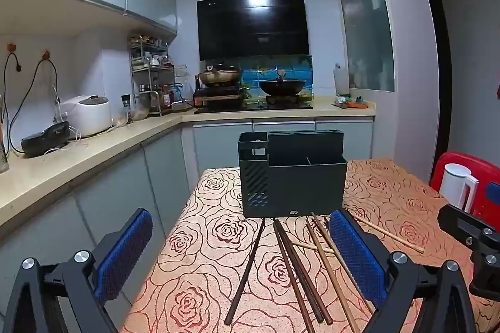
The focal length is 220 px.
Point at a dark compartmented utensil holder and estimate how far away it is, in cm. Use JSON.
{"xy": [290, 173], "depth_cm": 40.2}
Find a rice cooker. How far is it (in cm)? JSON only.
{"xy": [87, 113], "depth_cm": 89.0}
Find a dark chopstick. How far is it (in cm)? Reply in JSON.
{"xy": [256, 243], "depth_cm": 36.1}
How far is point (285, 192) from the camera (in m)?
0.417
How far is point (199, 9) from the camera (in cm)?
148.6
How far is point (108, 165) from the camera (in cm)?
67.7
